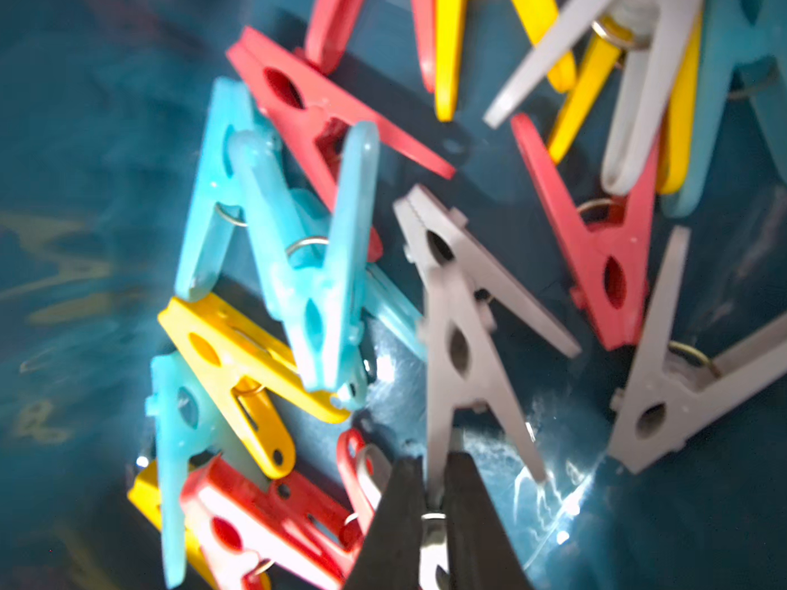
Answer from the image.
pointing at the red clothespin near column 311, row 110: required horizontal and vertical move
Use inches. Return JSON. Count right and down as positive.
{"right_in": -1, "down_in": -3}
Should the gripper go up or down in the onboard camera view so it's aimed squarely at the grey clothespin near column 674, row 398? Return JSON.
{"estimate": "up"}
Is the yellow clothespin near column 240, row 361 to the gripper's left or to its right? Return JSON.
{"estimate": "left"}
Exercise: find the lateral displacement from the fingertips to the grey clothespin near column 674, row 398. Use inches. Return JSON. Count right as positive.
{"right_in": 2}
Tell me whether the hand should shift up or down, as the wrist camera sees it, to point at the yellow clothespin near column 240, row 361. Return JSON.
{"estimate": "up"}
